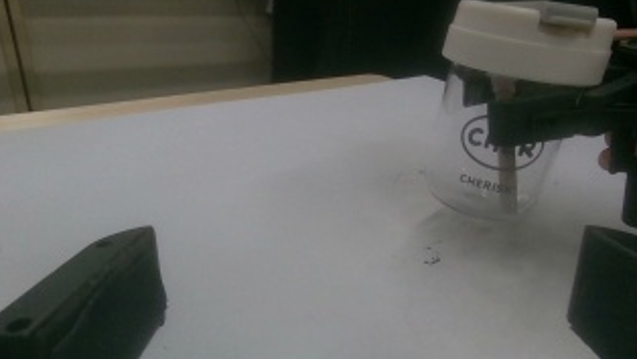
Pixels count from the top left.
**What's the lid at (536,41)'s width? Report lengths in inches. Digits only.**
1.3

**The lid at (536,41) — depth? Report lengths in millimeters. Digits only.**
204

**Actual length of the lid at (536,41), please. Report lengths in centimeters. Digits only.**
7.6

